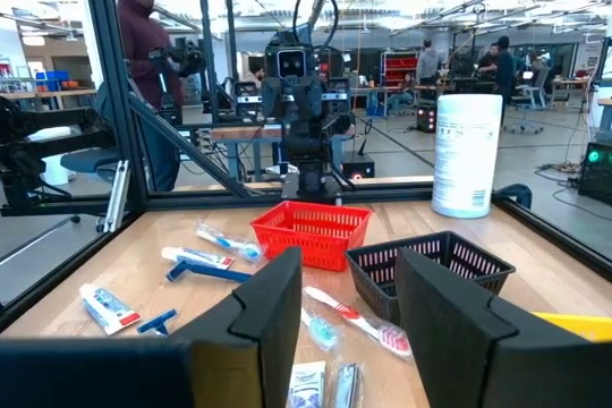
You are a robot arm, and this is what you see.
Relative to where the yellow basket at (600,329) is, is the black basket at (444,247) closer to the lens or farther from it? farther
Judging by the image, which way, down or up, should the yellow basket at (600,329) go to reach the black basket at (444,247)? up
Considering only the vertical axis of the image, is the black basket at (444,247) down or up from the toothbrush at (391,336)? up
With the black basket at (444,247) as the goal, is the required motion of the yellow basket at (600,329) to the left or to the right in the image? left
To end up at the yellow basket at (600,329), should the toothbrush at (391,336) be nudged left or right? right
